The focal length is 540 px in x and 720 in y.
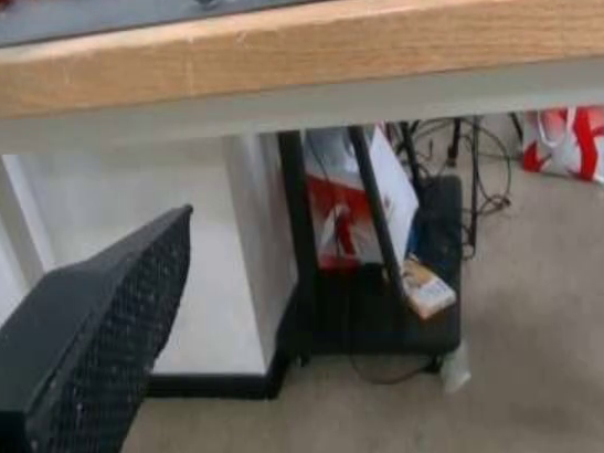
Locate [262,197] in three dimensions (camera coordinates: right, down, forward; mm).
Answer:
(-86, -49, 1233)

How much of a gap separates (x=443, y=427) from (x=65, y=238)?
0.877 metres

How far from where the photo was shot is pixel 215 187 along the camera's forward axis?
3.617 feet

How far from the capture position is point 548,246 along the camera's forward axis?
147.6 cm

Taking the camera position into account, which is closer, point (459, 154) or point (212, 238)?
point (212, 238)

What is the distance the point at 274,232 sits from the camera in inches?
50.85

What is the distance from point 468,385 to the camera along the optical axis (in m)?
1.160

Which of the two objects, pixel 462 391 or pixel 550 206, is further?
pixel 550 206

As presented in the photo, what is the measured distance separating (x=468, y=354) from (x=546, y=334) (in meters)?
0.192

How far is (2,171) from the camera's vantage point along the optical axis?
1.157 metres

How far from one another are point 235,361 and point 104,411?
1202 millimetres

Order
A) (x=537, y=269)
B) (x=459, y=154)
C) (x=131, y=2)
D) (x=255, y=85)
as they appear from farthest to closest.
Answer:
1. (x=459, y=154)
2. (x=537, y=269)
3. (x=131, y=2)
4. (x=255, y=85)

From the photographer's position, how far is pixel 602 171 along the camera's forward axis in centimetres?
167.3

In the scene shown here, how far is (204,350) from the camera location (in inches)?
50.25

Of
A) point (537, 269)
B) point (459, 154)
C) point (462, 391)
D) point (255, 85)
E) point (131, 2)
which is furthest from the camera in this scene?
point (459, 154)

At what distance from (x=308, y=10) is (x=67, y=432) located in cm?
19.9

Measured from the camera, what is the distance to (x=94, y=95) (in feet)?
0.899

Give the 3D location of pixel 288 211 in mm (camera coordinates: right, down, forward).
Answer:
(-27, -26, 1276)

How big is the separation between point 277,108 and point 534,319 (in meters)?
1.186

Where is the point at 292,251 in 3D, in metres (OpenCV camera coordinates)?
(-0.021, 0.048, 1.392)

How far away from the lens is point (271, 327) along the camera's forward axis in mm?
1277

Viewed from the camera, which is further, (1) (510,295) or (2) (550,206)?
(2) (550,206)

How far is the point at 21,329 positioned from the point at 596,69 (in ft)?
0.694
